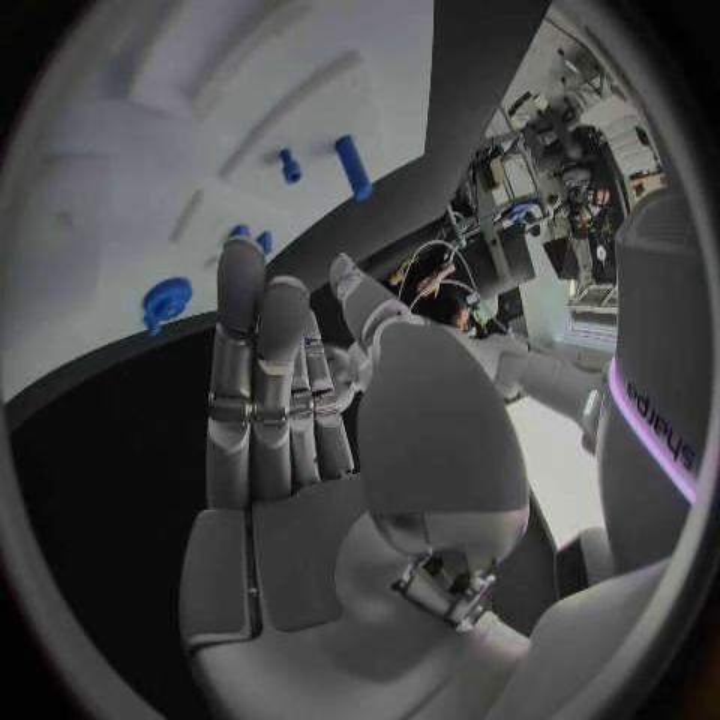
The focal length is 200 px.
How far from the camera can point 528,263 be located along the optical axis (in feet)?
2.952

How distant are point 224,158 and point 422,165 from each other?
249 millimetres

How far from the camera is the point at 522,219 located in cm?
100.8

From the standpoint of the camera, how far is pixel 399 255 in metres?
1.330

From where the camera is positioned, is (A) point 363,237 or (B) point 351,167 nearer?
(B) point 351,167

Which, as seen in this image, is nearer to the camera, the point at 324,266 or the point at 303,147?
the point at 303,147

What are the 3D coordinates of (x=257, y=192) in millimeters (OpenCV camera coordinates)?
(-85, -113, 139)

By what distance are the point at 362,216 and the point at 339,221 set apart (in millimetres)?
48

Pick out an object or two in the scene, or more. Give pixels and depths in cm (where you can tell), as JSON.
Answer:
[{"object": "board", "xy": [137, 194]}, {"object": "blue peg", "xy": [353, 167], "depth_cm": 13.0}]

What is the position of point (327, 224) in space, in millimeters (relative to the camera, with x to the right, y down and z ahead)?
(-45, -166, 287)

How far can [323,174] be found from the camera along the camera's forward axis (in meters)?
0.166

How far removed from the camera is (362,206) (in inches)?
11.00

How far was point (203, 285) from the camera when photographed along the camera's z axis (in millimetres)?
219

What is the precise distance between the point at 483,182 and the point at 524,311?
2.288 m

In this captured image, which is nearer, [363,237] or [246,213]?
[246,213]

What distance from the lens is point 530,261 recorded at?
889 millimetres

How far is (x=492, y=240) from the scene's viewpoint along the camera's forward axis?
937 millimetres

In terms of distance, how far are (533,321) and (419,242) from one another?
2.555 metres
